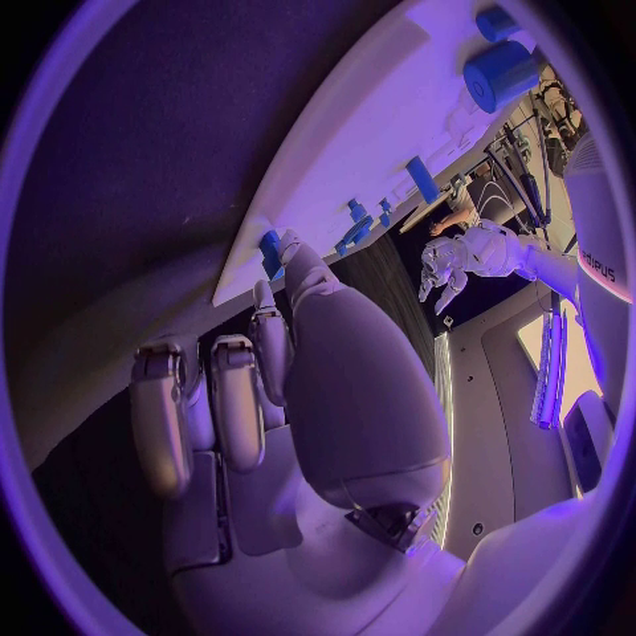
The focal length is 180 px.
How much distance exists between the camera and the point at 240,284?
0.580 feet

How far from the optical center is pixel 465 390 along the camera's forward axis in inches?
60.14

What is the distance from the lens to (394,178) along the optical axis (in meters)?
0.147

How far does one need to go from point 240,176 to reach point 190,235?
37mm

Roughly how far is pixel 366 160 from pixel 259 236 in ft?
0.274

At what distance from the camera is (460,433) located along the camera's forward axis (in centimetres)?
121.8

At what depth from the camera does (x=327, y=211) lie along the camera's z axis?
0.127 meters

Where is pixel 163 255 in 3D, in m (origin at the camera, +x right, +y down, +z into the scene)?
(-0.081, -0.027, 0.074)

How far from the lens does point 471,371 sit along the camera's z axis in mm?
1644

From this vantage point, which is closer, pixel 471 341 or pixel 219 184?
pixel 219 184

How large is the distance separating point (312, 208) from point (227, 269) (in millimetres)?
77

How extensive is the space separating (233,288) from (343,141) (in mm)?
149

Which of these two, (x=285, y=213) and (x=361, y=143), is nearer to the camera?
(x=361, y=143)

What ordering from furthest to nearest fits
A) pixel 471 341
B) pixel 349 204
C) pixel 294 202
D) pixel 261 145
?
pixel 471 341
pixel 349 204
pixel 294 202
pixel 261 145

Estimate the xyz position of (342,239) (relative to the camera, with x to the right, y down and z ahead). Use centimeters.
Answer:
(5.1, -11.0, 29.7)

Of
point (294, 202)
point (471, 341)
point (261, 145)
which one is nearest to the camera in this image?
point (261, 145)

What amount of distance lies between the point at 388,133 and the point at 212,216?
0.103 meters

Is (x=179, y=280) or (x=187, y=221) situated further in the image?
(x=179, y=280)

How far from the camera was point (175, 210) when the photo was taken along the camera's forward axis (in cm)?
6.1

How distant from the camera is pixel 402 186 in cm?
20.9

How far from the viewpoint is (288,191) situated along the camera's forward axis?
0.080m

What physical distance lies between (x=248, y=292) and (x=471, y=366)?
8.515ft

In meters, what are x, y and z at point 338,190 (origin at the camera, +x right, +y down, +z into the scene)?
(0.017, -0.068, 0.107)
